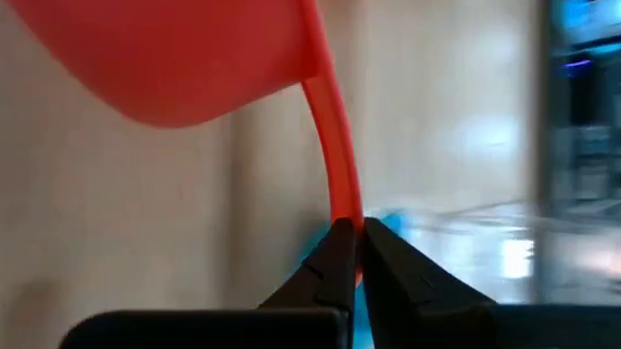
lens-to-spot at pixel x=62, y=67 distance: 12.2 centimeters
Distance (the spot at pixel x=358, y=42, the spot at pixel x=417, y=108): 7.3 centimeters
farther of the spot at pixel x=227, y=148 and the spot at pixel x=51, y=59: the spot at pixel x=227, y=148
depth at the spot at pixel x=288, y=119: 18.5 centimeters
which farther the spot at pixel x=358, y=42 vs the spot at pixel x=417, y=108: the spot at pixel x=417, y=108
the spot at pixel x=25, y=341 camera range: 11.7 centimeters
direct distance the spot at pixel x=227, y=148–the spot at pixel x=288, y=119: 3.7 centimeters
